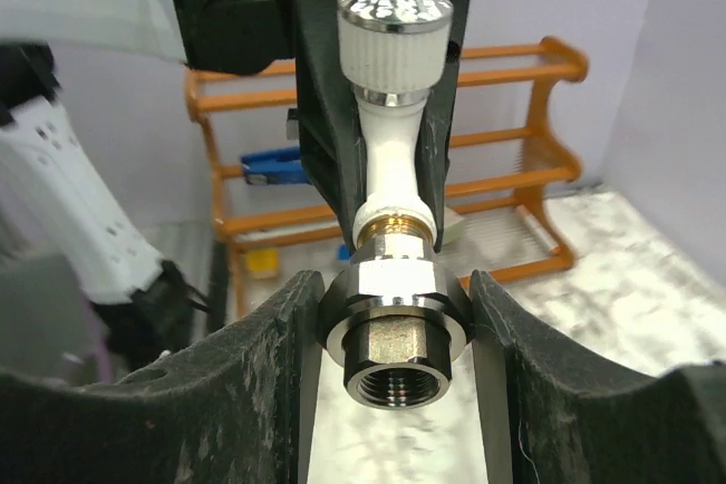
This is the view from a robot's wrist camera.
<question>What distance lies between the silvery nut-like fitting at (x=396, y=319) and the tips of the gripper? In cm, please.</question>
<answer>2.8</answer>
